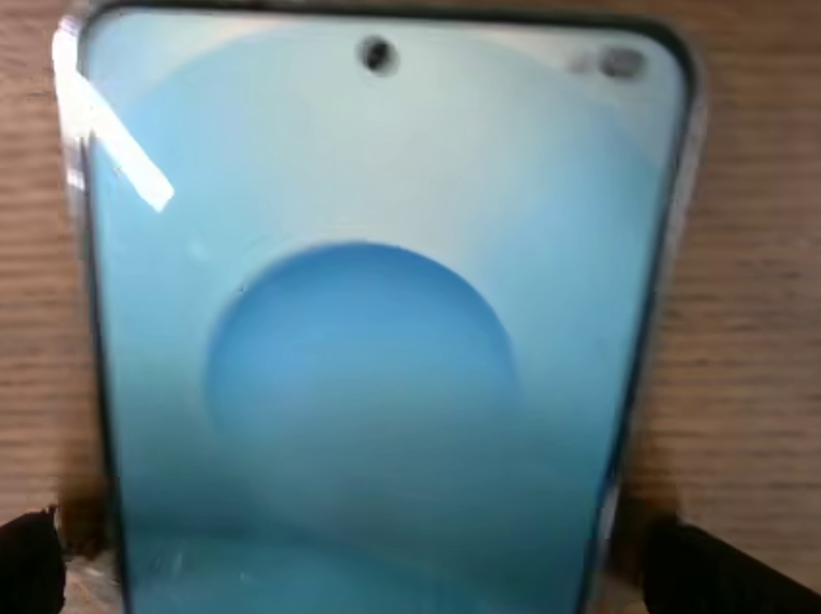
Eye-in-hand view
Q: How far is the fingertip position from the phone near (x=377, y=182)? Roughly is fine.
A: 0.06 meters
